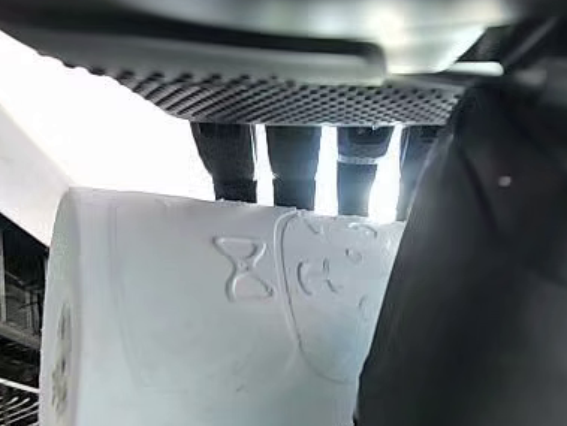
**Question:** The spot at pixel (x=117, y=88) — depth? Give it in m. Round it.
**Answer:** around 0.31 m

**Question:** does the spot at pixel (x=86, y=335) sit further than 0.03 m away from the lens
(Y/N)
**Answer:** Y

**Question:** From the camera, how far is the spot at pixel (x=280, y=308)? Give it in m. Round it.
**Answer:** around 0.09 m

